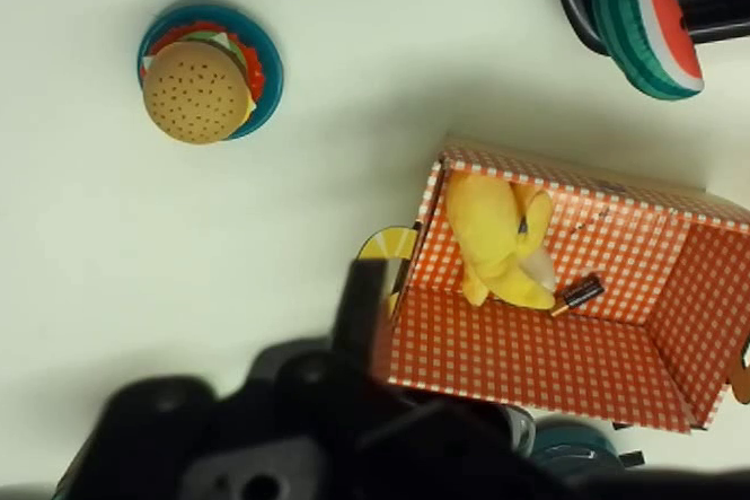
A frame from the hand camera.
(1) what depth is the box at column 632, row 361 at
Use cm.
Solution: That's 67.9cm.
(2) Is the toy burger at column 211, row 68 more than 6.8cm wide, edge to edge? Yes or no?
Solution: Yes
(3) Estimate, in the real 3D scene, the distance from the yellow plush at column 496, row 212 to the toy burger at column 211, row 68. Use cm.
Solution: Roughly 21.6cm.
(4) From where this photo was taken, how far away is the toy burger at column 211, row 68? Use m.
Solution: It's 0.524m away.
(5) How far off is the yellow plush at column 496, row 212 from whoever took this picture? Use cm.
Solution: About 58.7cm.
